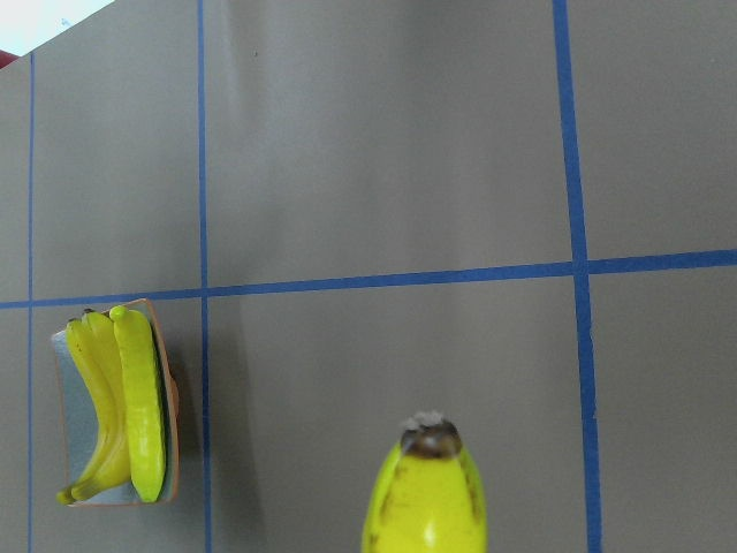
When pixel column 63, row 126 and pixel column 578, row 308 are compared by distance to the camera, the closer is pixel column 578, row 308.
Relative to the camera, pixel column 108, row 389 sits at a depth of 23.0 inches.
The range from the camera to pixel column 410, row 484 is 5.1 inches.
